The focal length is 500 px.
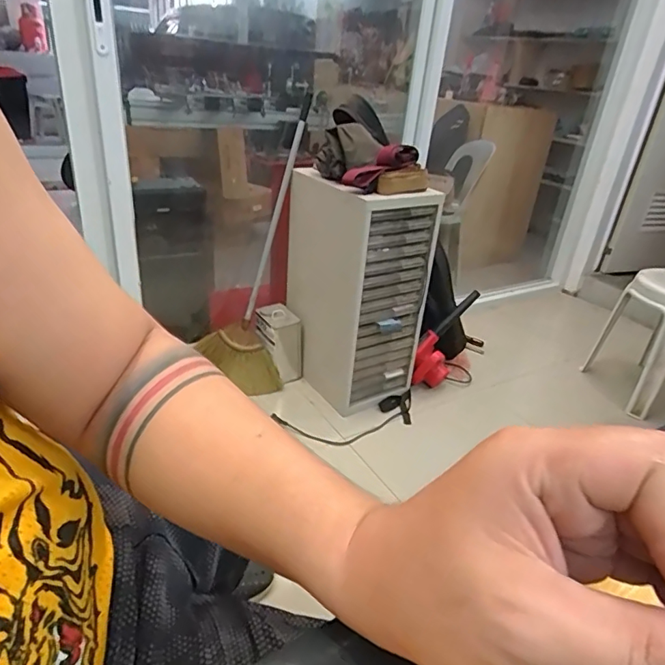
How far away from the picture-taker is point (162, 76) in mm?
1707

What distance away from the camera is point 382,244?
140.3 centimetres

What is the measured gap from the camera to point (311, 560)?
225mm

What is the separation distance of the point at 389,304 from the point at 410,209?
29.4 centimetres

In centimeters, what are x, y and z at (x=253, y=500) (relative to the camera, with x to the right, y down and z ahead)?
(-4.0, 8.5, 25.1)

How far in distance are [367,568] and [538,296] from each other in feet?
8.217

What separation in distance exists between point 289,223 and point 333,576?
154.9cm

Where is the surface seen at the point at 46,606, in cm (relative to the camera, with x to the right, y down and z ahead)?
(-16.2, 15.5, 28.1)

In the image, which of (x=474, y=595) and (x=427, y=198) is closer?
(x=474, y=595)

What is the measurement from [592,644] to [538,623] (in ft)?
0.050

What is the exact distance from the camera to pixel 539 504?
0.165 metres

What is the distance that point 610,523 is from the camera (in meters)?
0.171

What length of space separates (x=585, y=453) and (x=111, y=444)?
0.913 feet

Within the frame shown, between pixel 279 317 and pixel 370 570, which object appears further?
pixel 279 317

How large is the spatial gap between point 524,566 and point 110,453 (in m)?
0.263

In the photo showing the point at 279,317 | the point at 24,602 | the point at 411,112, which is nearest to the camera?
the point at 24,602

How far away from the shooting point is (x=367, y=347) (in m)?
1.556

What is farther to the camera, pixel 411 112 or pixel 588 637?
pixel 411 112

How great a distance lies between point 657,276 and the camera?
5.842 ft

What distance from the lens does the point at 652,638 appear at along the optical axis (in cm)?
14.4

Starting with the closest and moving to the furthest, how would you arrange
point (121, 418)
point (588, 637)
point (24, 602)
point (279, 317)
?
point (588, 637), point (24, 602), point (121, 418), point (279, 317)

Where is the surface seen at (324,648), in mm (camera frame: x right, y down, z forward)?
(-4, 149, 233)

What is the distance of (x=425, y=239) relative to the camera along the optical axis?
1466 mm
